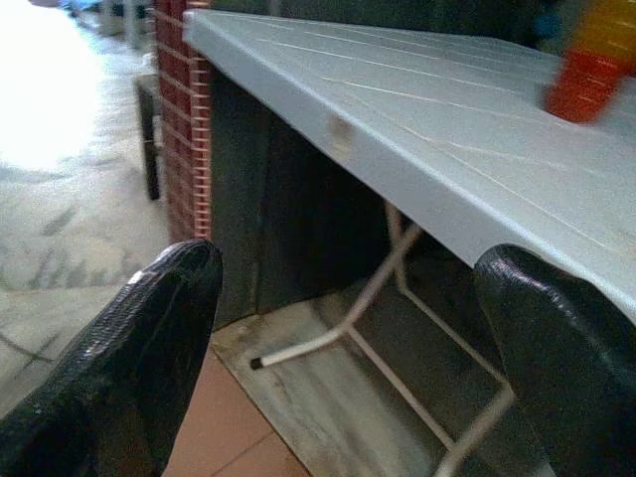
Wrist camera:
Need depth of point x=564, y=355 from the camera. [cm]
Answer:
Roughly 6.9 centimetres from the viewpoint.
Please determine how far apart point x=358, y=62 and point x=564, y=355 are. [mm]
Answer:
It's about 464 millimetres.
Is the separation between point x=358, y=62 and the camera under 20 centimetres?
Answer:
no
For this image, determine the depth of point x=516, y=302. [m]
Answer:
0.084 metres.
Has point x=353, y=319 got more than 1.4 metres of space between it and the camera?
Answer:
no
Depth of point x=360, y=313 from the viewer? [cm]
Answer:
It's 86.9 centimetres away.
